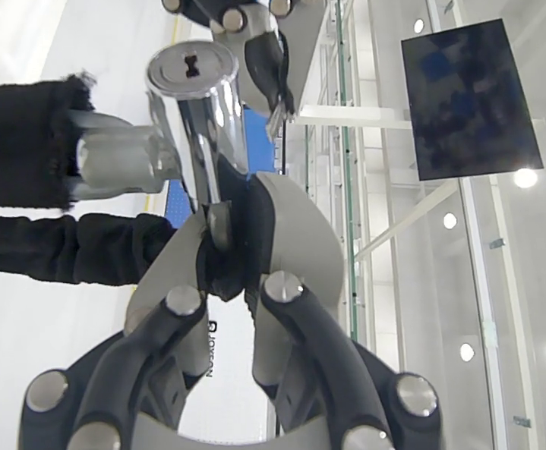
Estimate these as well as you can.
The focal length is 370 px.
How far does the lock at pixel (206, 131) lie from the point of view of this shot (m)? Looks like 0.082 meters.
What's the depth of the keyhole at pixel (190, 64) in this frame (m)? 0.079 meters.
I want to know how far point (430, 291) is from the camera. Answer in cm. Its depth is about 440.1 centimeters.
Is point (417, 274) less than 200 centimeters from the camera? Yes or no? no
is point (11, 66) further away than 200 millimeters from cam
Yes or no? yes
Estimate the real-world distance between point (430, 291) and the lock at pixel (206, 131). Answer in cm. Best guess: 477.2 centimeters.
